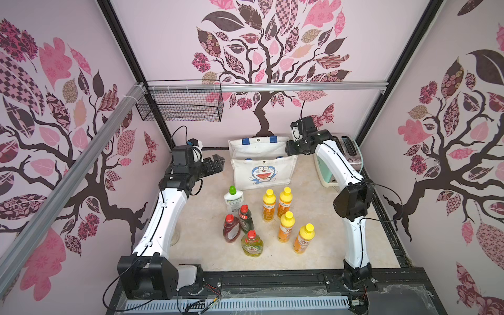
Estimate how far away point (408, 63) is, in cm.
84.7
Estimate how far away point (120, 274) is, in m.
0.388
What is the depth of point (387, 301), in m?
0.723
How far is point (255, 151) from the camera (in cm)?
100.7
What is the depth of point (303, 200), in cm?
100.2
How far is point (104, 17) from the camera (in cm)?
70.5
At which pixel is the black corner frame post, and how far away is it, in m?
(106, 6), 0.684 m
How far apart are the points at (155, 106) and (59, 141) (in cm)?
51.8
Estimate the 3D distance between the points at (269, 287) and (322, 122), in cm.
92.0
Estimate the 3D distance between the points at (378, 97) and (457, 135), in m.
0.451
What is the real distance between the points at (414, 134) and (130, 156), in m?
1.233
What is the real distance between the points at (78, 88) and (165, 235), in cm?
56.4
